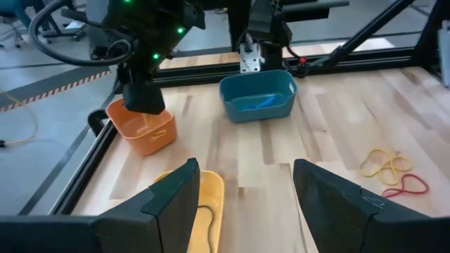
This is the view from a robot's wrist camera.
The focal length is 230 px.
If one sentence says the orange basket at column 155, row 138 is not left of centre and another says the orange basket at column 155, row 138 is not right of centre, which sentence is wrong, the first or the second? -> the first
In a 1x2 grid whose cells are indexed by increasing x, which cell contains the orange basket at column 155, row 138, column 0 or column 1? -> column 0
